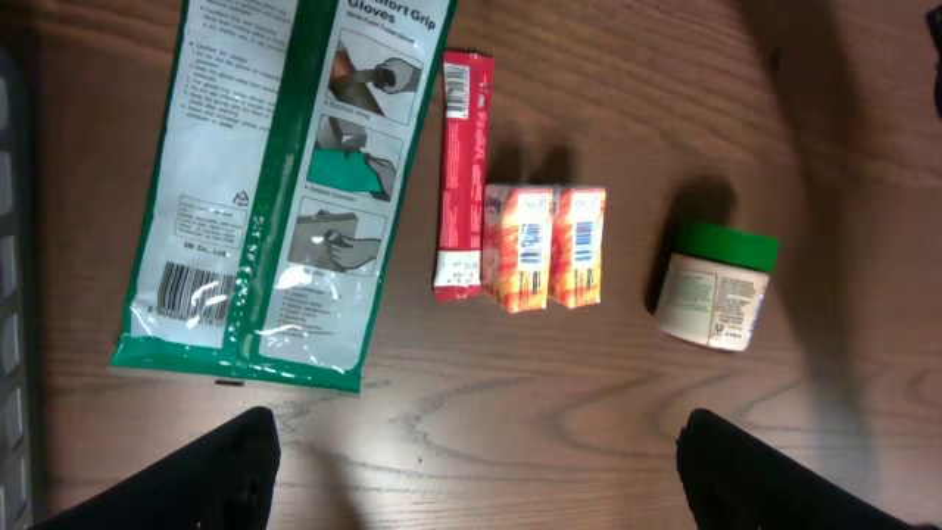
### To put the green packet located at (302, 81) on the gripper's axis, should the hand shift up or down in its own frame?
up

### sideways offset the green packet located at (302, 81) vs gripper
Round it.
9 centimetres left

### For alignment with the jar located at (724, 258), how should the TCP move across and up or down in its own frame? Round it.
17 centimetres right, 7 centimetres down

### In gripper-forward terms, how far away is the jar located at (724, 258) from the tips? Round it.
22 centimetres

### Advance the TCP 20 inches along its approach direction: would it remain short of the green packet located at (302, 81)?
no

